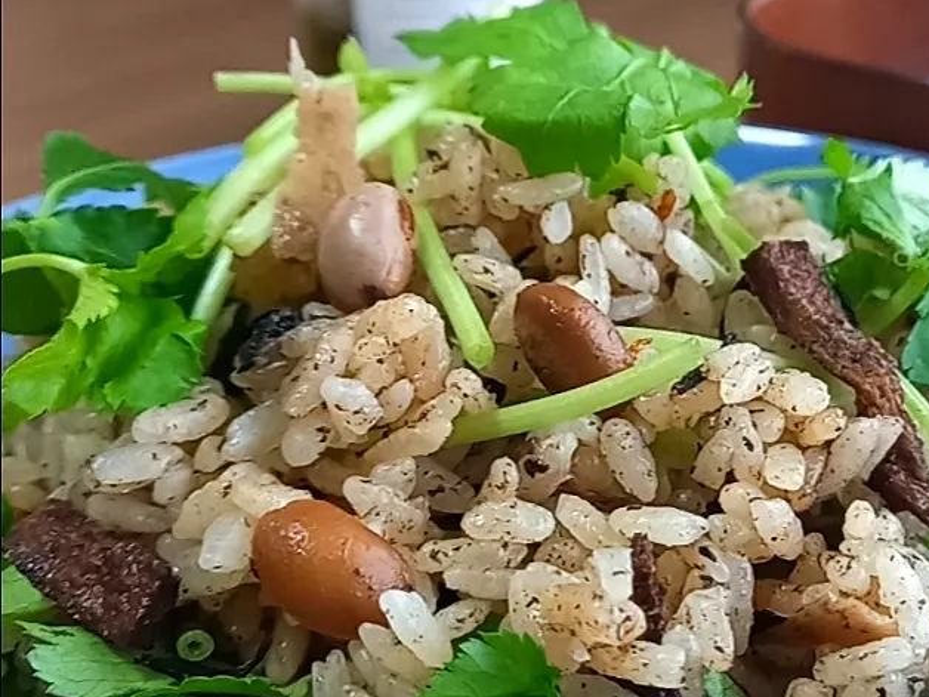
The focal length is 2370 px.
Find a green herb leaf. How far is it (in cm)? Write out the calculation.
Pixel: (580, 91)
Edges: (404, 43), (734, 129)
Apparent size = √((734 - 404)² + (129 - 43)²) = 341 px
True size ≈ 4.8 cm
Depth = focal length · true size / apparent size = 2370 · 4.8 / 341 = 33.4 cm
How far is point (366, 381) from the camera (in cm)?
30.4
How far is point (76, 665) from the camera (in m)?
0.293
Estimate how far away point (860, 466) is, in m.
0.306
